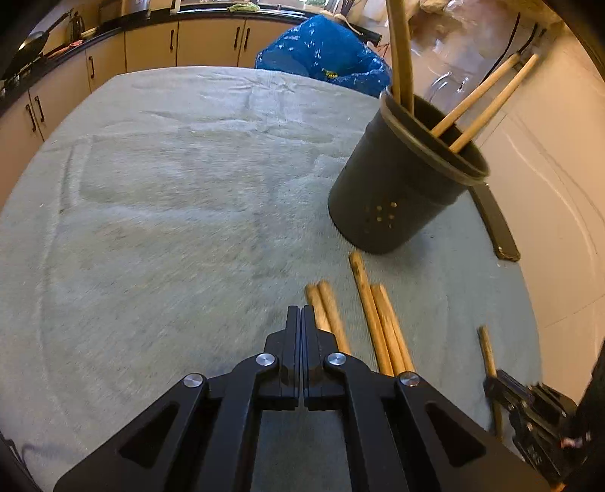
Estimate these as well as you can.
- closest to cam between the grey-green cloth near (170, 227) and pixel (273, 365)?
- pixel (273, 365)
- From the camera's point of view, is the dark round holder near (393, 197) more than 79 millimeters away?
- yep
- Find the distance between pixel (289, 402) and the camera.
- about 66 millimeters
